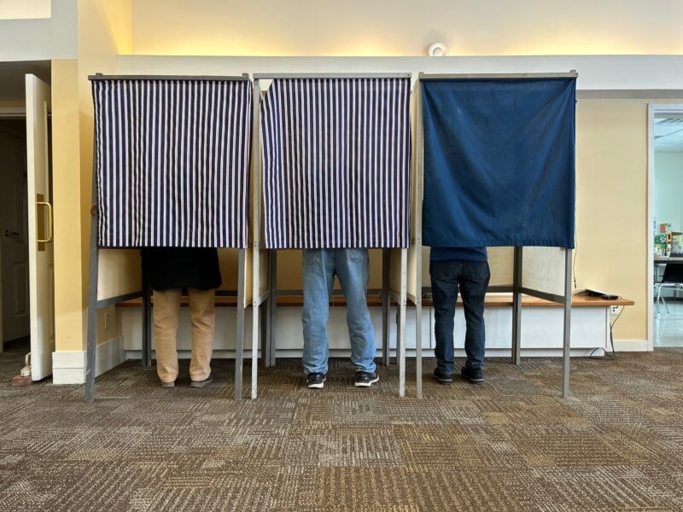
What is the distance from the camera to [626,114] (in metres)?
3.68

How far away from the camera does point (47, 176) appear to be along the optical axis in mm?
2816

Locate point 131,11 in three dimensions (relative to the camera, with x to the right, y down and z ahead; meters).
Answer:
(-1.77, -2.07, 3.65)

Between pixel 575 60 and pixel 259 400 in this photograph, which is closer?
pixel 259 400

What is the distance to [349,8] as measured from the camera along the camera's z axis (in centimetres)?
369

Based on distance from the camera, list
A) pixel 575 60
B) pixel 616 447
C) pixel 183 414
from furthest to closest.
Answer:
pixel 575 60, pixel 183 414, pixel 616 447

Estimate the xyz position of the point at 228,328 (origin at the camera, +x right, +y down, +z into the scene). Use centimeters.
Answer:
(-87, 56, 332)

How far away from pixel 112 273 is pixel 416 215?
1872mm

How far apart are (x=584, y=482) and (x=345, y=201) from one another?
5.40 ft

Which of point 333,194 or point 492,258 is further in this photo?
point 492,258

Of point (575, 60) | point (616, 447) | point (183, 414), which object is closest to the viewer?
point (616, 447)

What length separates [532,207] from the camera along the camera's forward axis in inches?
96.3

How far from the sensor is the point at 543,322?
339 centimetres

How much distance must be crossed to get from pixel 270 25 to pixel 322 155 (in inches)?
77.0

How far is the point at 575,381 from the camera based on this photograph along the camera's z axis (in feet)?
9.15

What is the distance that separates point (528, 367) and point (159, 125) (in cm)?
292

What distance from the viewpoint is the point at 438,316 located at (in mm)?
2764

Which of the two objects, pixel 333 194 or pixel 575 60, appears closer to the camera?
pixel 333 194

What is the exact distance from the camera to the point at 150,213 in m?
2.39

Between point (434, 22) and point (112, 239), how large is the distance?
3.09m

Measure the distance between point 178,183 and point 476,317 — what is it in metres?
1.98

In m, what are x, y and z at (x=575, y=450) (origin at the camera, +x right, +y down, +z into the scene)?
(0.97, 0.81, 1.79)

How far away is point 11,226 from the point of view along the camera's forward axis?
4.16 metres
